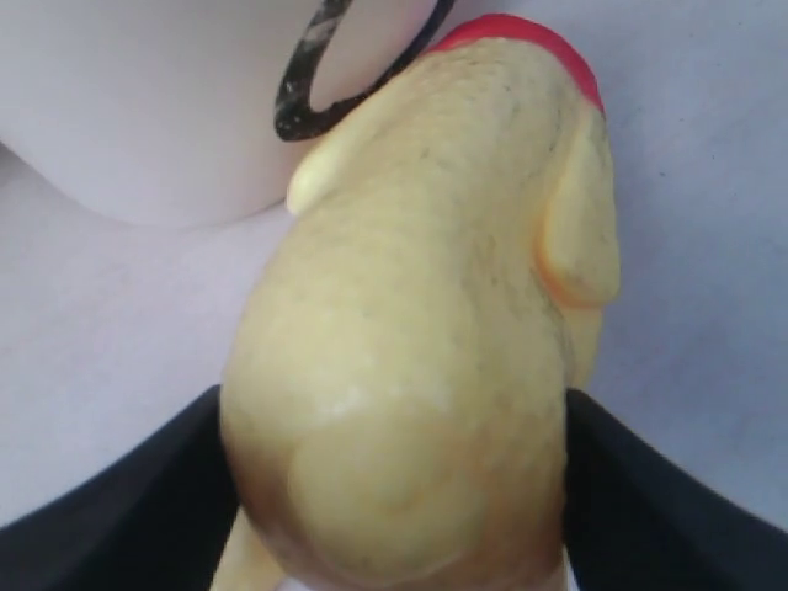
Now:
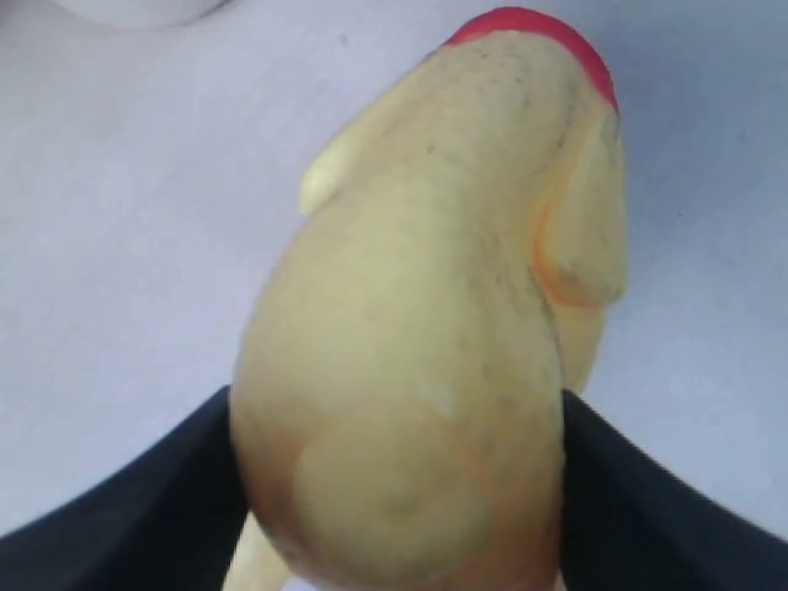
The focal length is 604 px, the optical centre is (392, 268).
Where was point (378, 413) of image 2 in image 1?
moved
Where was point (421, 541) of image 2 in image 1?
moved
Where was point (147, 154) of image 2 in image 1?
[142, 397]
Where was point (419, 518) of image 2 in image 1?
moved
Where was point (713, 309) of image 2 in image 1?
out of view
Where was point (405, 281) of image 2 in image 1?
moved
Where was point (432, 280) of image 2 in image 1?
moved
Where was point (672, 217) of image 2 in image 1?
out of view
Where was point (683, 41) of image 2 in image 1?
out of view
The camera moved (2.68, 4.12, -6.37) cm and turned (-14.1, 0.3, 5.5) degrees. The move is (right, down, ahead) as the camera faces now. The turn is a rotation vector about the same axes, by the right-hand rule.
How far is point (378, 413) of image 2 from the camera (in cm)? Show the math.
Same point in image 1: it moved, so can't triangulate
Depth by eye ≈ 7.6 cm
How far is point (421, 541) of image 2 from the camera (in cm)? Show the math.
Same point in image 1: it moved, so can't triangulate
Depth by eye ≈ 7.5 cm
